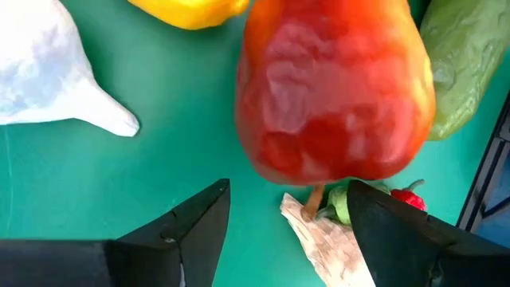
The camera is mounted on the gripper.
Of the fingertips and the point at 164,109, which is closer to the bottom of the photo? the fingertips
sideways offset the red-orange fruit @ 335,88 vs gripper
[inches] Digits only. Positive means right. +0.5
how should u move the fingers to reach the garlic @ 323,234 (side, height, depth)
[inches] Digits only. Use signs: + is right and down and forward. (+1.0, +1.5, +0.8)
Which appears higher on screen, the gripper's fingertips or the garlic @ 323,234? the gripper's fingertips
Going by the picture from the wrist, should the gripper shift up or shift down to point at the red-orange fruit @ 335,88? up
